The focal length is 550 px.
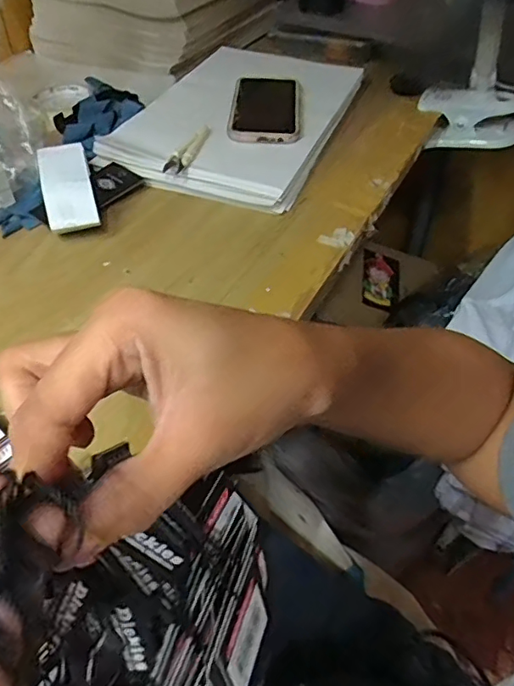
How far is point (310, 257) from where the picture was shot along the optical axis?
497 mm

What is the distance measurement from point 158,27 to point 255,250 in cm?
41.5

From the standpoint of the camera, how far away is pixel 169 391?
0.159 m

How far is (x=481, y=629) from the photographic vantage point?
3.609 feet

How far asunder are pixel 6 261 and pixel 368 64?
0.545m

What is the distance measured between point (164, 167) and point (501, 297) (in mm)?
553

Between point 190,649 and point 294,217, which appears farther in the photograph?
point 294,217

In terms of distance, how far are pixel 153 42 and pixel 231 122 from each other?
23.2 centimetres

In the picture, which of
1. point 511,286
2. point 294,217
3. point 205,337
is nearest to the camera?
point 205,337

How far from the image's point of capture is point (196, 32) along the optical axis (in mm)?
706

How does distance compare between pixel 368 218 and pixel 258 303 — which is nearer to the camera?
pixel 258 303

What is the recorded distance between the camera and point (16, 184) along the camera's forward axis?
56.0 centimetres

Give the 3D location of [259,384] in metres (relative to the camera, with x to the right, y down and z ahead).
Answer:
(0.001, 0.012, 0.168)

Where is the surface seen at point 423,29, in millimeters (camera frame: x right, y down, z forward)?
(247, -465, 777)

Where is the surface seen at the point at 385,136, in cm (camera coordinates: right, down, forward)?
(15.8, -25.5, 65.3)

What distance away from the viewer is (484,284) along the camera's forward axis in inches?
32.68

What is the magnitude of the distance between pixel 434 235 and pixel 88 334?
1009 mm

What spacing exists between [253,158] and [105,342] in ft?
1.471

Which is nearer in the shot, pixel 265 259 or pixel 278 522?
pixel 265 259

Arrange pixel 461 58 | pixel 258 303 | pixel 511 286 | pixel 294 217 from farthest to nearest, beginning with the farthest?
pixel 511 286 → pixel 461 58 → pixel 294 217 → pixel 258 303

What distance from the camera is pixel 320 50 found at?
815mm

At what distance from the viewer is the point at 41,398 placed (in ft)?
0.492

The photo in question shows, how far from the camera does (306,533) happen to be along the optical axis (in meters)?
0.633
